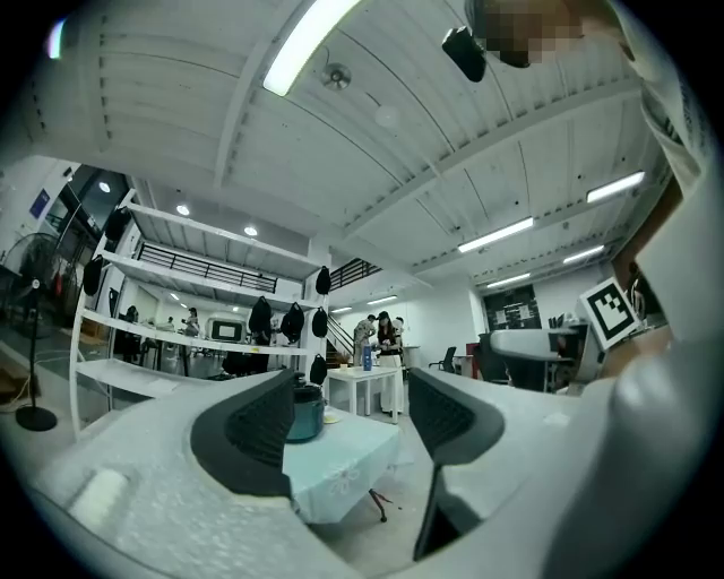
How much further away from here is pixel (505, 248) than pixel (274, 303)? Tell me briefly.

Pixel (505, 248) is 1.6 m farther back.

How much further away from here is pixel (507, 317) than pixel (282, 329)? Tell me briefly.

Pixel (507, 317) is 3.4 m farther back.

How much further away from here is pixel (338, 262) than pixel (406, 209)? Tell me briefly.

Pixel (338, 262) is 3.7 m farther back.

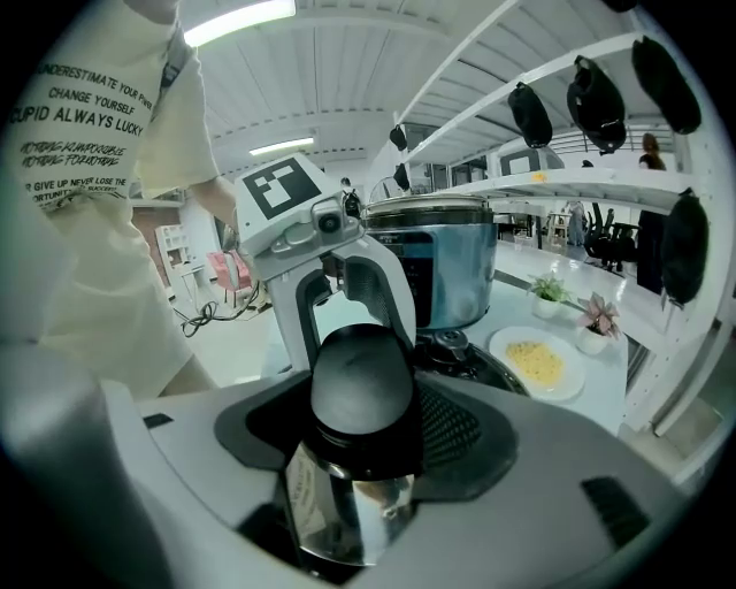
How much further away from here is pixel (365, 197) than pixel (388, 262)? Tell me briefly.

Pixel (365, 197) is 4.3 m farther back.

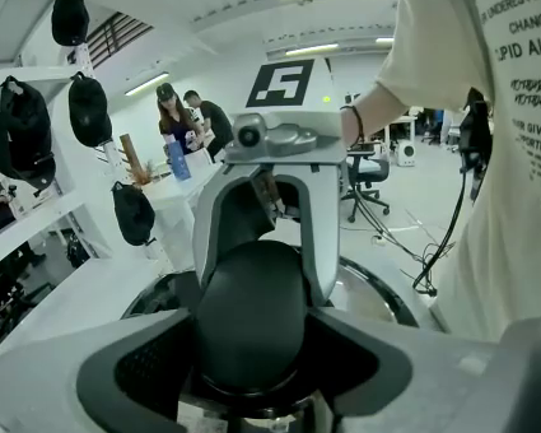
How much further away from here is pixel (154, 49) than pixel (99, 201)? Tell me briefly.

Pixel (154, 49) is 1.6 m farther back.

